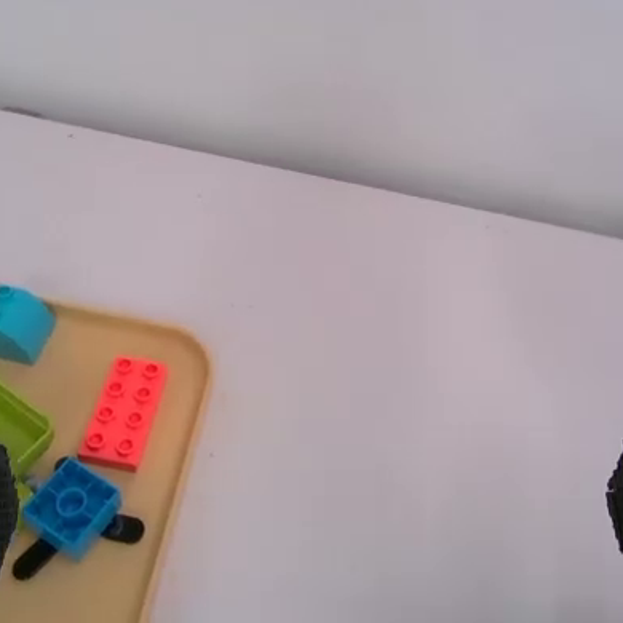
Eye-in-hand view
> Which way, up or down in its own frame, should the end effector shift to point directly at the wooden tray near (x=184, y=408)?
down
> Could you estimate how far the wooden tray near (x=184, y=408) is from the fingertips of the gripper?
28.5 cm
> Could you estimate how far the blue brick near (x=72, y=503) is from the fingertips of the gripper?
24.5 cm
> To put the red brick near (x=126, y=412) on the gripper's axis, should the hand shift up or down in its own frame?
down
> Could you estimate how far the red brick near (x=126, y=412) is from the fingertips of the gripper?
27.6 cm
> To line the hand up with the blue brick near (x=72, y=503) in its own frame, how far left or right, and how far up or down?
left: 11.4 cm and down: 16.6 cm
